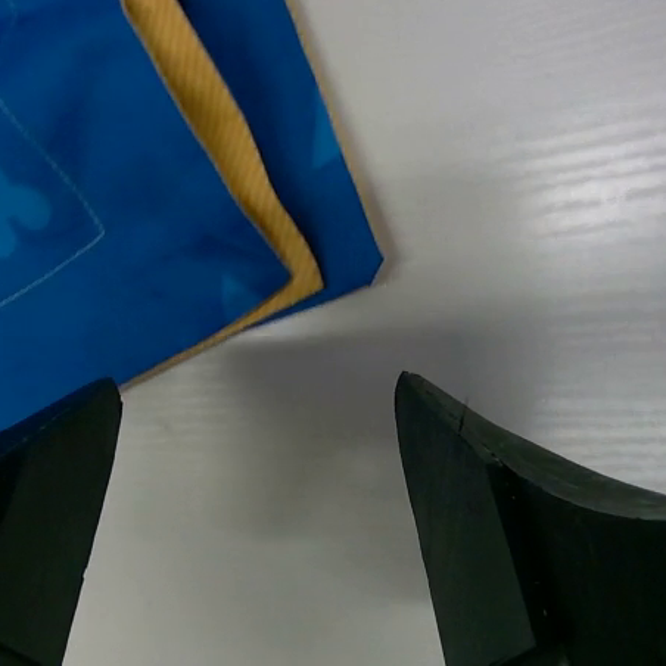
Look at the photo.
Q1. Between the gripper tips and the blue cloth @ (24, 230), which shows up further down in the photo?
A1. the gripper tips

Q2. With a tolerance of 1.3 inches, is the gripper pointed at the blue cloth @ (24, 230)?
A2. no

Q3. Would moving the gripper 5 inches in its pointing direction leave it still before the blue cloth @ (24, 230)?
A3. no

